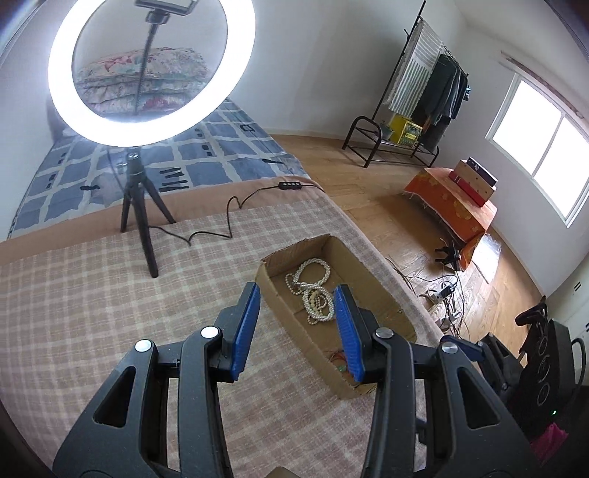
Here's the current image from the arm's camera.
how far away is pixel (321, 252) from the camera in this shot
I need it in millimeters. 462mm or so.
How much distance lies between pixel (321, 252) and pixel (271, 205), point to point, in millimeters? Around 177mm, point to point.
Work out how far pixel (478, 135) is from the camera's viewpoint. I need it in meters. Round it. 2.12m from the camera.
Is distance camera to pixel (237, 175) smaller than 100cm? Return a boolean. True
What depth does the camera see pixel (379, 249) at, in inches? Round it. Maybe 43in.
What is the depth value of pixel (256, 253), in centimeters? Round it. Estimated at 44cm.
